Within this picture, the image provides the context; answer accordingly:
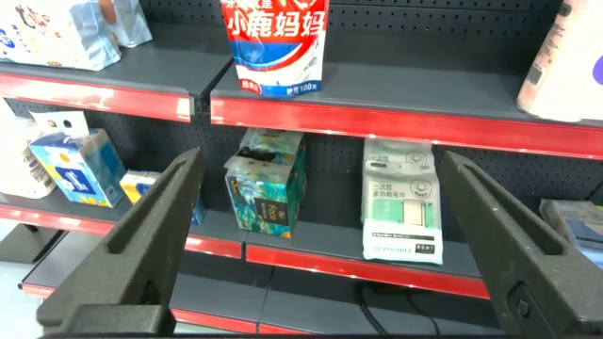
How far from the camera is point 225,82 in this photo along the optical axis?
1.571 ft

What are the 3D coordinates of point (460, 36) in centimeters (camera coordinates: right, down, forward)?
(31.1, -27.9, 60.6)

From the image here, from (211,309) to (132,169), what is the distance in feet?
1.585

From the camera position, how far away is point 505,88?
1.553ft

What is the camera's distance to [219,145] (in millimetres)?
878

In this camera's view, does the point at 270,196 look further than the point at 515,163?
No

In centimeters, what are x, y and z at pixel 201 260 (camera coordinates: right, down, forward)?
(-35.1, 28.8, 105.9)

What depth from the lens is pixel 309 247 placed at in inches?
27.97

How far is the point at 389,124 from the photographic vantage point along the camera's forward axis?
0.434 m

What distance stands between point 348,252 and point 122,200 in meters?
0.594

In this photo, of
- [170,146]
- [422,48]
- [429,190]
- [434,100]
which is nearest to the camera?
[434,100]

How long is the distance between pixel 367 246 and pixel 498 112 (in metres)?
0.378

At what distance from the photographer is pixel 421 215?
698 millimetres

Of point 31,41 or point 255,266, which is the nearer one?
point 31,41

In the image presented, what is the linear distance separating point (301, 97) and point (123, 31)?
0.375m

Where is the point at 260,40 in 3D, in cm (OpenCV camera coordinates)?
(-5.7, -18.3, 41.3)

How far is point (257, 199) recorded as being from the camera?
65.1cm

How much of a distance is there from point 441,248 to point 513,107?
1.173ft

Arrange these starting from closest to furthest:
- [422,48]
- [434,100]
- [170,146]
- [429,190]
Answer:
[434,100]
[422,48]
[429,190]
[170,146]

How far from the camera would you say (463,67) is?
20.65 inches

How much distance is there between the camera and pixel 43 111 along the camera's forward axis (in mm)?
856

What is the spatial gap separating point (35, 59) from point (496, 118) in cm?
72.2
